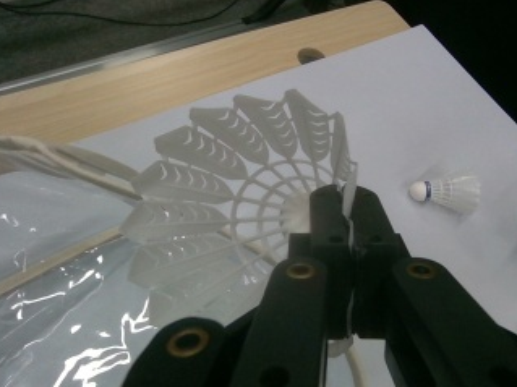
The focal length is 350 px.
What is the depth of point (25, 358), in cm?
28.6
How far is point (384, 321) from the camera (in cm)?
8.0
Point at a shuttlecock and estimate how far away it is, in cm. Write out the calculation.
Pixel: (452, 190)
Endpoints: (410, 193), (478, 193)
Apparent span = 478 - 410 = 68 px
Physical span ≈ 8.2 cm
Depth = focal length · physical span / apparent span = 350 · 8.2 / 68 = 42.2 cm
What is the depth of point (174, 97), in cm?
44.9
